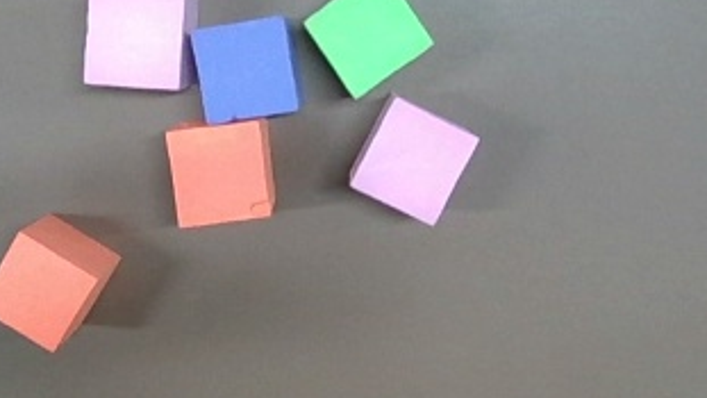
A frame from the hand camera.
[request] If the image's left-right axis were kept as is, which side of the orange block at (51, 274) would the green block at (364, 28) be on: left or right?
[reply] right
[request] Which way, left or right in the image, would the green block at (364, 28) be shoved if the orange block at (51, 274) were pushed straight into it?
[reply] right
[request] If you spun the picture half a turn, which of the green block at (364, 28) or the pink block at (414, 153) would sit lower in the frame?
[reply] the green block
[request] Scrolling through this picture from its upper end, which of the green block at (364, 28) or the pink block at (414, 153) do you come across first?
[reply] the green block
